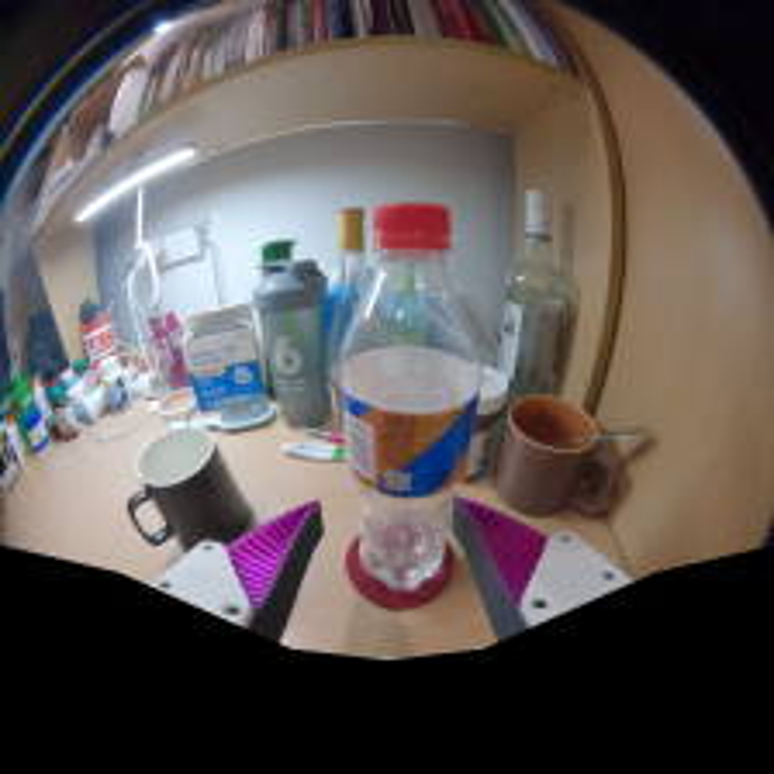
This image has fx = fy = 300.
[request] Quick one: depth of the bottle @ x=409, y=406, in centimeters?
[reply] 11.2 cm
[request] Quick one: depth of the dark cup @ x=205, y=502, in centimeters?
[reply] 21.0 cm
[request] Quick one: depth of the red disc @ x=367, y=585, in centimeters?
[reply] 20.7 cm
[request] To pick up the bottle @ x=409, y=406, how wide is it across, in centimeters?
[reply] 5.4 cm
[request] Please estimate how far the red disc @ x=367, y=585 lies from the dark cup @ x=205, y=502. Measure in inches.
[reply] 6.1 in
